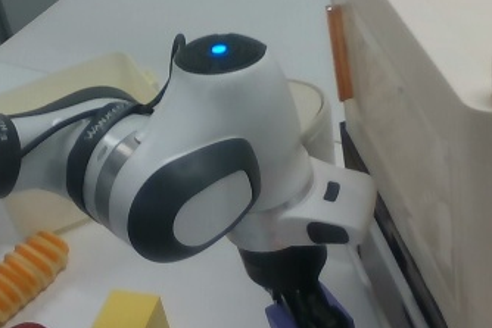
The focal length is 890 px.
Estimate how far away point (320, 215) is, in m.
0.70
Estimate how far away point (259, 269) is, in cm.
76.0
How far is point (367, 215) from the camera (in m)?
0.71
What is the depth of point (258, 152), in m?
0.67
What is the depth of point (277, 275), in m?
0.76
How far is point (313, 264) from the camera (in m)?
0.76
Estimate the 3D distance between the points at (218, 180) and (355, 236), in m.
0.14
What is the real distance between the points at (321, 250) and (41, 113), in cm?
26.7
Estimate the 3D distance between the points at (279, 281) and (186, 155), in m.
0.19
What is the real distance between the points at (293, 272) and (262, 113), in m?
0.17
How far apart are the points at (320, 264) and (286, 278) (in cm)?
3.3
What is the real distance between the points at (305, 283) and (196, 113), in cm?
21.3
